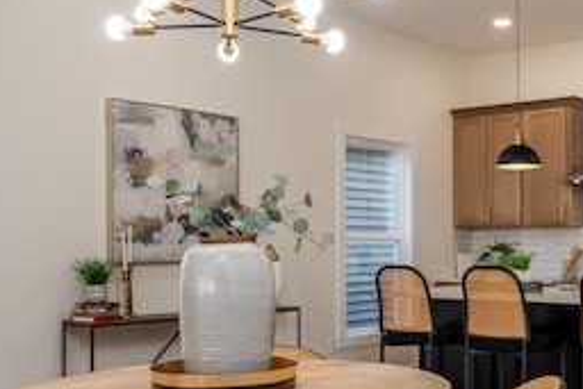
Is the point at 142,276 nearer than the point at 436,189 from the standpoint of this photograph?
Yes

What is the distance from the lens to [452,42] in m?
7.49

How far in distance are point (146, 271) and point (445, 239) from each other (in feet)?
10.5

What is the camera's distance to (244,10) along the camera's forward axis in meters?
5.97

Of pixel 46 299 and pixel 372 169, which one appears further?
pixel 372 169

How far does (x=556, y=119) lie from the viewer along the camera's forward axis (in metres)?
7.03

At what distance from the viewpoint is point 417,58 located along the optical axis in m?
7.45

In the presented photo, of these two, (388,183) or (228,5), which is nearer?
(228,5)

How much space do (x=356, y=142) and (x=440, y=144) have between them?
1091mm

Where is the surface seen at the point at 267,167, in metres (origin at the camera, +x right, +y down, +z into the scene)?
(-0.15, -0.19, 6.11)

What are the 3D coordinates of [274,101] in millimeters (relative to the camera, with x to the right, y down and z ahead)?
(-100, -662, 6225)

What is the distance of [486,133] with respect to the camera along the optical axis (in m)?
7.50

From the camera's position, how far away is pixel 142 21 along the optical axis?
10.7 ft

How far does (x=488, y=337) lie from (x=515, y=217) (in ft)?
9.53

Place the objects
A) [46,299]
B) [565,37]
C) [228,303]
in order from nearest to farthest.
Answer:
1. [228,303]
2. [46,299]
3. [565,37]

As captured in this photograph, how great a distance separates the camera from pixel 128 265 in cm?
510

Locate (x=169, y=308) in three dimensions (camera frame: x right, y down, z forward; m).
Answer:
(-0.73, 0.71, 5.37)

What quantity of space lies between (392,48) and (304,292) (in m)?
2.29

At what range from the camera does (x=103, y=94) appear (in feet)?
17.3

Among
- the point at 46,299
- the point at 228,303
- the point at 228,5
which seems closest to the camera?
the point at 228,303

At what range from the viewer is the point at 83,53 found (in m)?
5.18

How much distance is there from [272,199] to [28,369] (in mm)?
2783

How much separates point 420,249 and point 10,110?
3.70m
